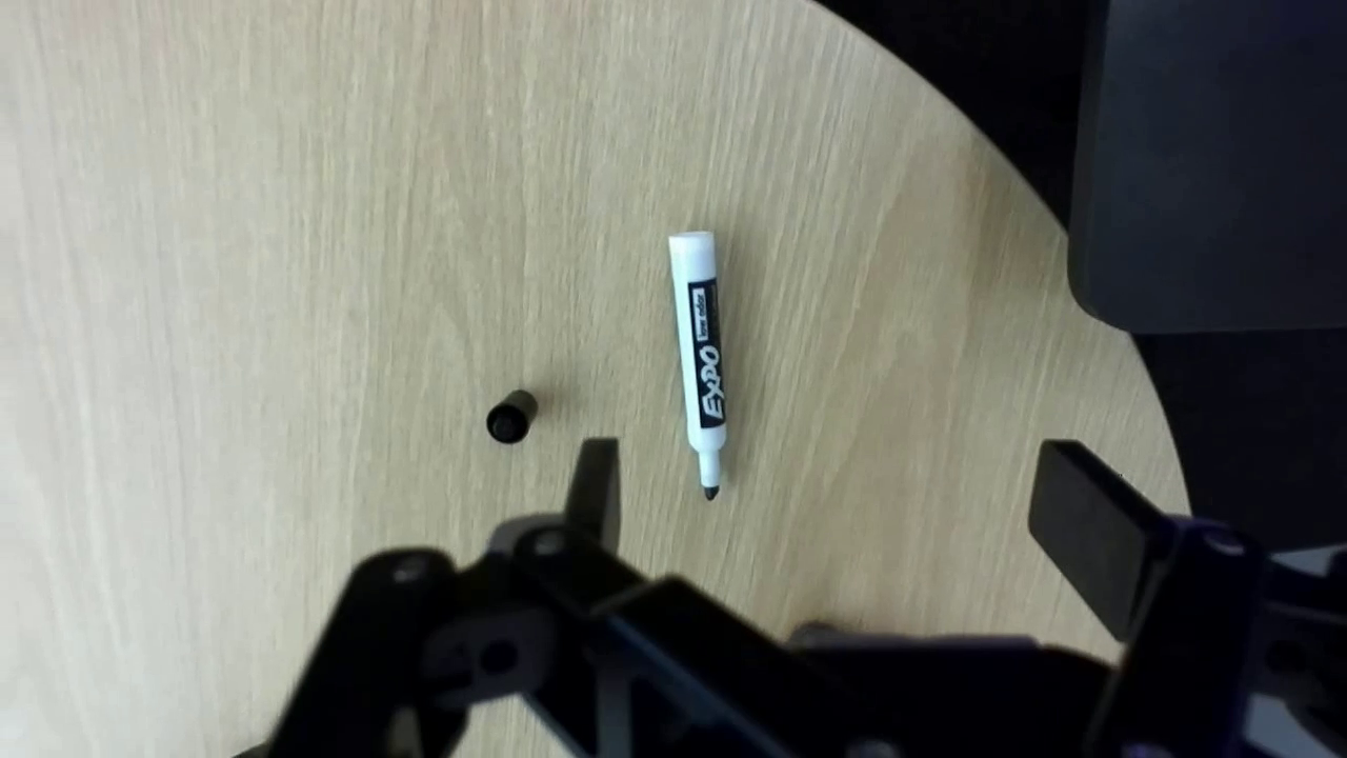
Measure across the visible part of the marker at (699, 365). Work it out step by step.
True span ≈ 12.2 cm
Opposite edges: (691, 231), (708, 499)
Span in the image = √((708 − 691)² + (499 − 231)²) = 269 px
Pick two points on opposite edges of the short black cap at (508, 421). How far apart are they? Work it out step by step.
True span ≈ 2.6 cm
Opposite edges: (500, 441), (522, 389)
Span in the image = √((522 − 500)² + (441 − 389)²) = 56 px
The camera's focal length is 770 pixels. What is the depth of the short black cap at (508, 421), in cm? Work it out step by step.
Depth = focal length × true span / span in the image = 770 × 2.6 / 56 = 35.8 cm
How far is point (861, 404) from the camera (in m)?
0.345
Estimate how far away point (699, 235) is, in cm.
31.5
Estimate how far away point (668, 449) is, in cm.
35.6
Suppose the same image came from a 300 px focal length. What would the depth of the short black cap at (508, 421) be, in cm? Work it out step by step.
Depth = focal length × true span / span in the image = 300 × 2.6 / 56 = 13.9 cm
